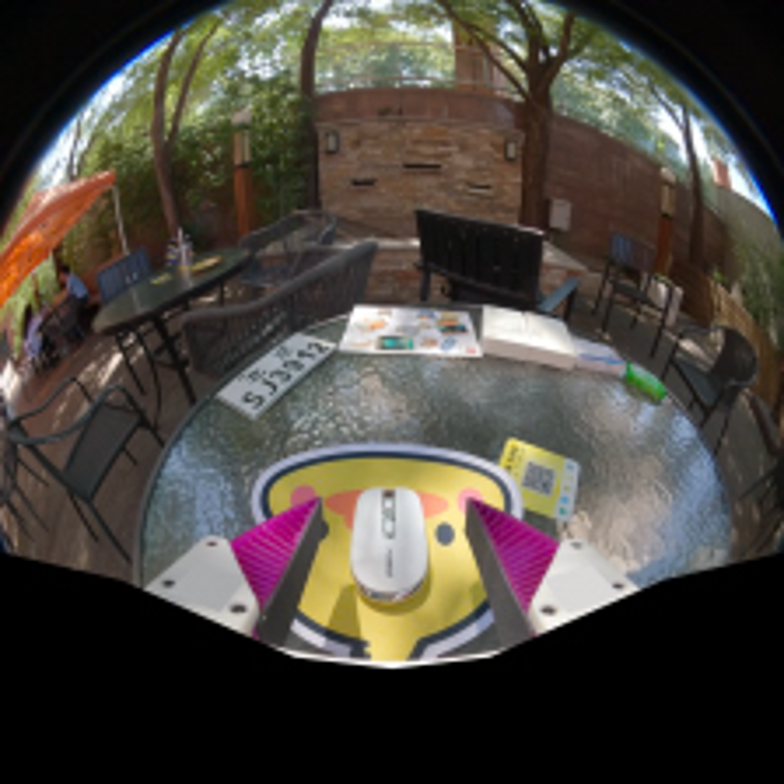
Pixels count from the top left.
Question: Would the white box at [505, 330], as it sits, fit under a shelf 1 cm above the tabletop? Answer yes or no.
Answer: No

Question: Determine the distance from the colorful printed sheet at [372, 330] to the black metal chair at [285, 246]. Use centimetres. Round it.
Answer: About 191 cm

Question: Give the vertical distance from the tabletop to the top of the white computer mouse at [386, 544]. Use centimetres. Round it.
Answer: About 3 cm

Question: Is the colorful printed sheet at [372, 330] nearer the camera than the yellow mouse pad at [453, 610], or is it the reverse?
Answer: The yellow mouse pad

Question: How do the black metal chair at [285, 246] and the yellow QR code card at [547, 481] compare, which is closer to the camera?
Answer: The yellow QR code card

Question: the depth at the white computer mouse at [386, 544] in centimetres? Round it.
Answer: About 19 cm

